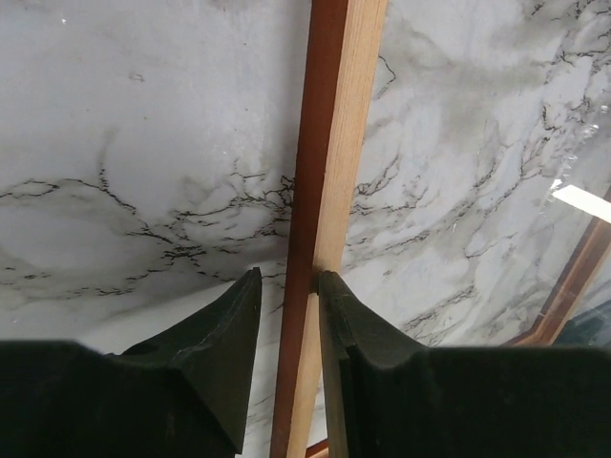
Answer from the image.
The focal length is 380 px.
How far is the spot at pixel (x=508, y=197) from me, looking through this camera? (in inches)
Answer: 9.3 in
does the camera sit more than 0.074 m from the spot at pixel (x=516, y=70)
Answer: Yes
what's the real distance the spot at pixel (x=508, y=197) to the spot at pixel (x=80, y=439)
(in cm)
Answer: 25.3 cm
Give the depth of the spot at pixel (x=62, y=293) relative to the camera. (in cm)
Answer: 12.0 cm
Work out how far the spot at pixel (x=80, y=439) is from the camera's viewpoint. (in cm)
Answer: 3.7 cm
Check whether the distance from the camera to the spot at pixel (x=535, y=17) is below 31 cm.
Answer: Yes
